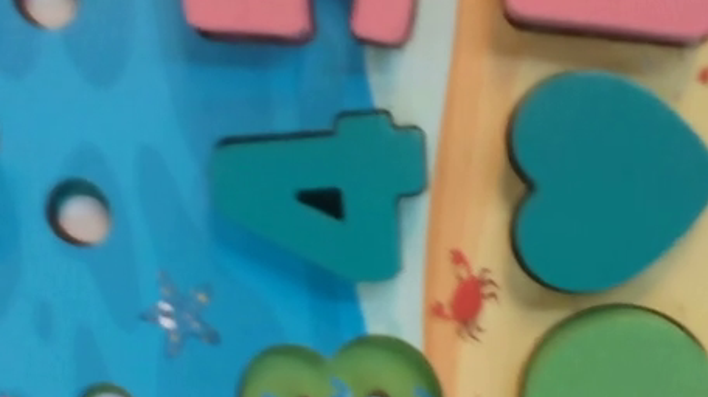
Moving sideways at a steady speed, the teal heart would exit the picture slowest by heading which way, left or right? Left.
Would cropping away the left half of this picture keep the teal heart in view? Yes.
